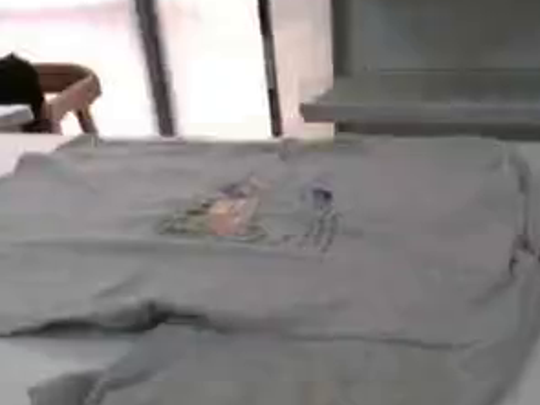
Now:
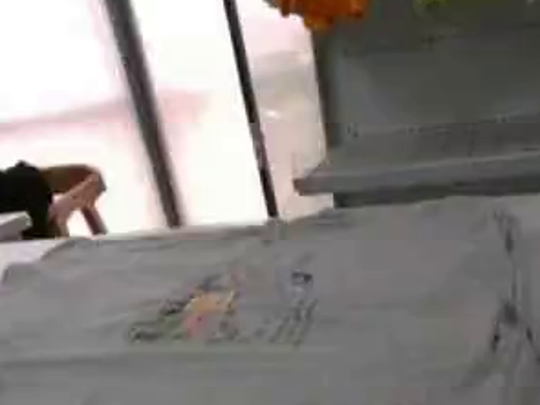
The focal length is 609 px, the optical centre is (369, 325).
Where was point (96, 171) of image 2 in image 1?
[91, 73]
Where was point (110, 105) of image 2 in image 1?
[109, 7]
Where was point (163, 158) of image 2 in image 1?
[162, 68]
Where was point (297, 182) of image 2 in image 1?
[303, 107]
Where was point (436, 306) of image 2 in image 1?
[454, 231]
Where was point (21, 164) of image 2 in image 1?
[11, 56]
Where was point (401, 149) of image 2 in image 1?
[411, 86]
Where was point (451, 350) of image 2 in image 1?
[469, 269]
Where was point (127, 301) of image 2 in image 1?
[149, 198]
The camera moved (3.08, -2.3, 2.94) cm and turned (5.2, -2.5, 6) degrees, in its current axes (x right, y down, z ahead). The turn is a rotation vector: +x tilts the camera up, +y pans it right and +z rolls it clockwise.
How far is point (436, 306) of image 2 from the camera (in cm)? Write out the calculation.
Same point in image 1: (454, 231)
Lens distortion: small
With the camera's turn undone = (454, 231) rotated by (-5.2, 2.5, -6) degrees = (473, 277)
Disparity in x = 473 - 436 = 37 px
Pixels from centre = 473 - 369 = 104 px
Depth = (focal length * move right - pixels from centre * move ahead) / disparity = (609 * 3.08 - 104 * 2.94) / 37 = (1875.72 - 305.76) / 37 = 1569.96 / 37 = 42.4 cm
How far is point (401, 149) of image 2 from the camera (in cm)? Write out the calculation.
Same point in image 1: (411, 86)
Lens distortion: small
With the camera's turn undone = (411, 86) rotated by (-5.2, 2.5, -6) degrees = (414, 143)
Disparity in x = 414 - 401 = 13 px
Pixels from centre = 414 - 369 = 45 px
Depth = (focal length * move right - pixels from centre * move ahead) / disparity = (609 * 3.08 - 45 * 2.94) / 13 = (1875.72 - 132.3) / 13 = 1743.42 / 13 = 134.1 cm
